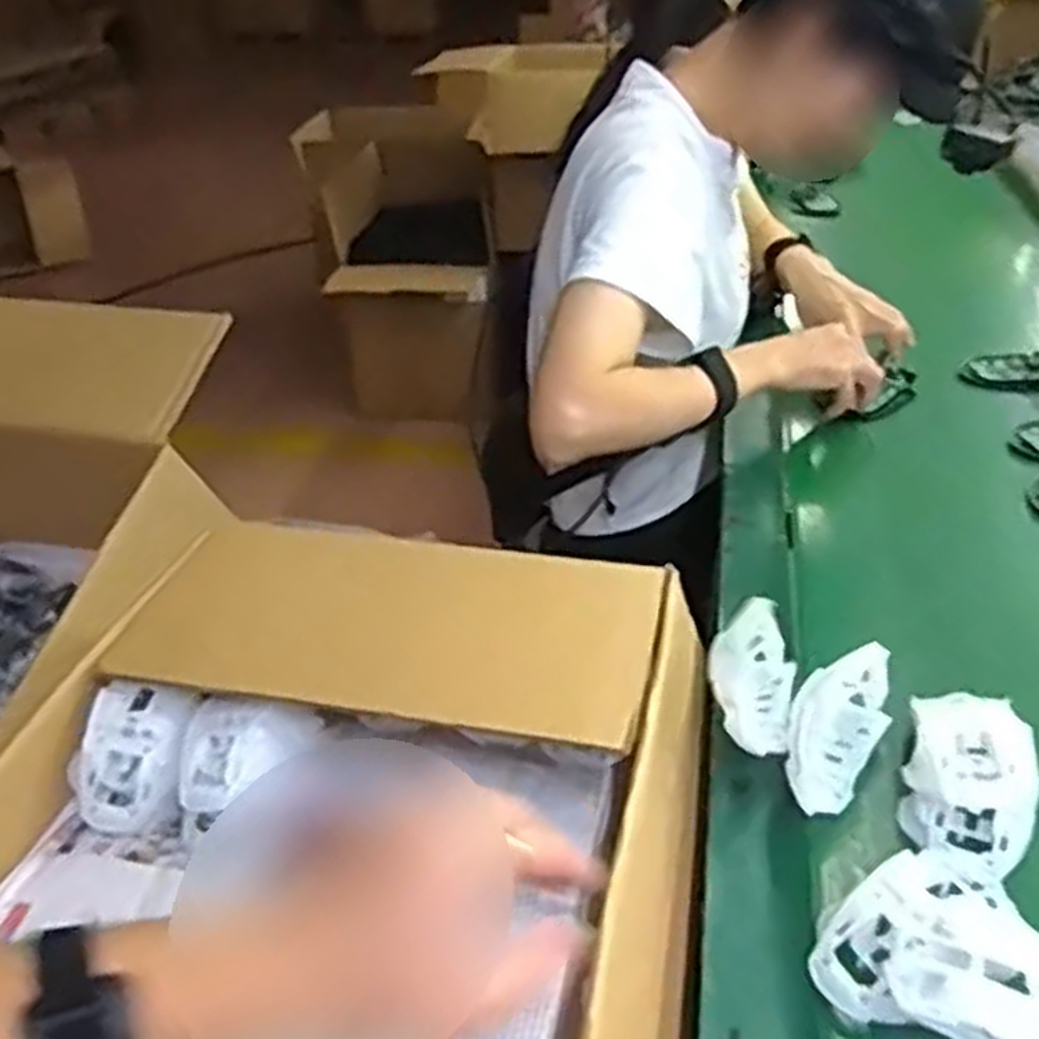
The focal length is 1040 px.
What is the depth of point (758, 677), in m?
0.62
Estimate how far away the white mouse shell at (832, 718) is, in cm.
60.8
